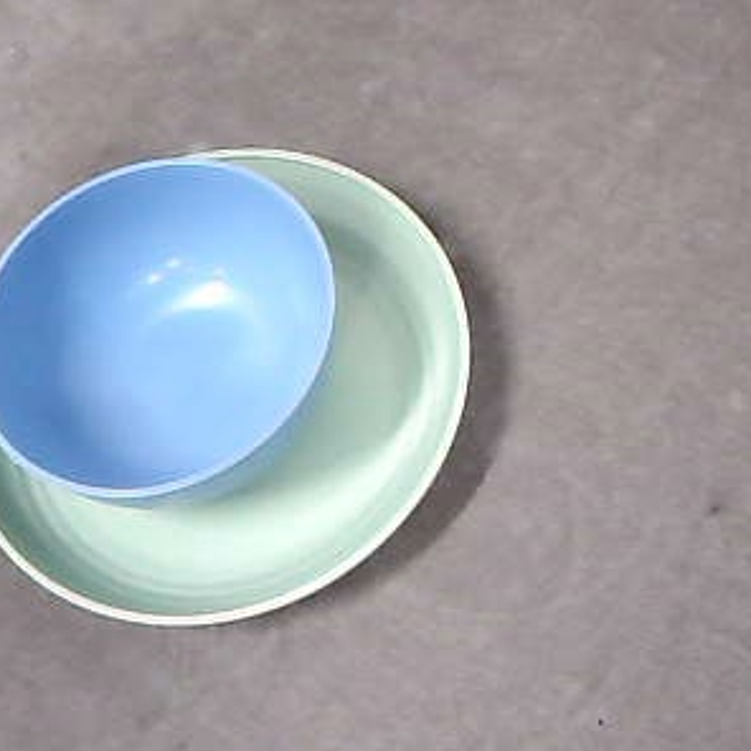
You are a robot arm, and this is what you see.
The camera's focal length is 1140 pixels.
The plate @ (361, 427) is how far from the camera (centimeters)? Roughly 43.1 cm.
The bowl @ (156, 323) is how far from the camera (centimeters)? Roughly 46.0 cm.
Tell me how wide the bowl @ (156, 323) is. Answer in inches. Roughly 4.9 in.
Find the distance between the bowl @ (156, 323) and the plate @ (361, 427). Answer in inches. Roughly 3.8 in.
